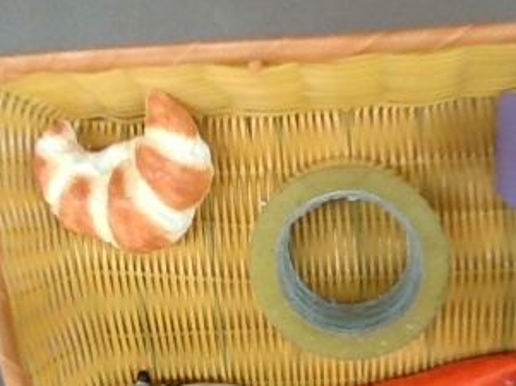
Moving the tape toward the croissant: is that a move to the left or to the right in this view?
Left.
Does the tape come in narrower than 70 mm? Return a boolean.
False
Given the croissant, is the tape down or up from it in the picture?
Down.
